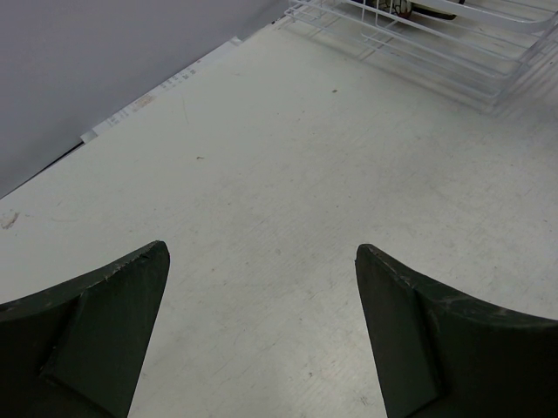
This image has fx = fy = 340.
closer to viewer the spot at pixel x=369, y=50 vs the spot at pixel x=304, y=277:
the spot at pixel x=304, y=277
range to the spot at pixel x=275, y=67:
53.2 cm
real distance the spot at pixel x=304, y=277 to the spot at pixel x=31, y=114:
44.9 cm
more distant: the spot at pixel x=415, y=359 or the spot at pixel x=31, y=114:
the spot at pixel x=31, y=114
